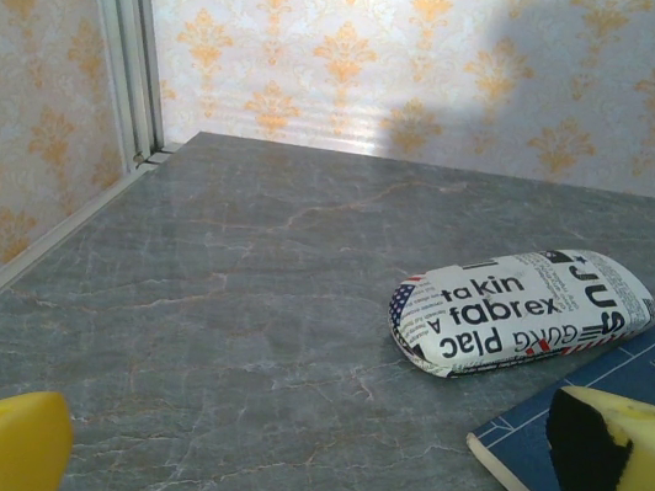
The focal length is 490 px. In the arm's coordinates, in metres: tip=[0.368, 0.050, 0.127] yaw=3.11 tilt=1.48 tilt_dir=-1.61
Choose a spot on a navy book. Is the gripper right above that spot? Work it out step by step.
Navy book: at (654, 367)
Where the gripper would land: below the image
Gap right in the image ≈ 0.195 m
Gap up in the image ≈ 0.125 m
Image right, in the arm's axes = (cos(yaw), sin(yaw)) = (cos(3.11), sin(3.11)) = (-1.000, 0.032)
Image up, in the arm's axes = (-sin(yaw), cos(yaw)) = (-0.032, -1.000)
Move = gap right × image right + gap up × image up = 0.195 × (-1.000, 0.032) + 0.125 × (-0.032, -1.000) = (-0.199, -0.119) m
New position = tip + move = (0.368, 0.050) + (-0.199, -0.119) = (0.169, -0.069) m
Distance to move = √((-0.199)² + (-0.119)²) = 0.232 m
Lined up (within 0.02 m)? 0.232 ≥ 0.02, so no
